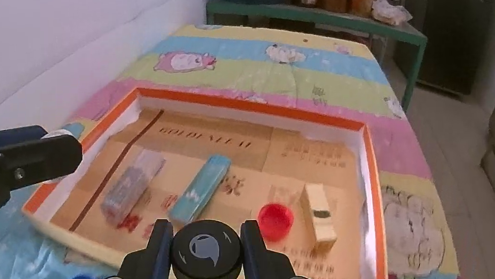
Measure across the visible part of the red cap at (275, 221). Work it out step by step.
Actual span ≈ 3.4 cm
Endpoints: (275, 202), (275, 243)
Apparent span = 243 - 202 = 41 px
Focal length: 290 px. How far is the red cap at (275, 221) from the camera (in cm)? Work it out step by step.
Distance from the camera = focal length * actual span / apparent span = 290 * 3.4 / 41 = 24.0 cm
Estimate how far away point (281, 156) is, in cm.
30.9
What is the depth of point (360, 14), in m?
0.869
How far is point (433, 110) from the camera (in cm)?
140.0
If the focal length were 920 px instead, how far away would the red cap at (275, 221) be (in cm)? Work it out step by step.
Distance from the camera = focal length * actual span / apparent span = 920 * 3.4 / 41 = 76.3 cm
